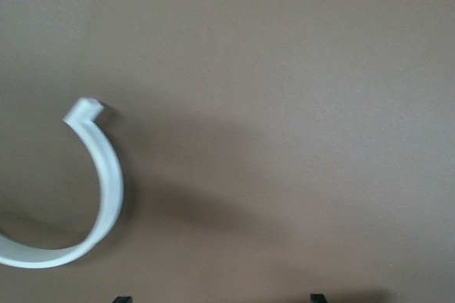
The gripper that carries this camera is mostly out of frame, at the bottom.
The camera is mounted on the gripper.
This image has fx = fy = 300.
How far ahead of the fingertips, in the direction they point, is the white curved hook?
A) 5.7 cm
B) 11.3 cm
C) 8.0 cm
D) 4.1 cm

B

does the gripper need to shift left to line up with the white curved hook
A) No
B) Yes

B

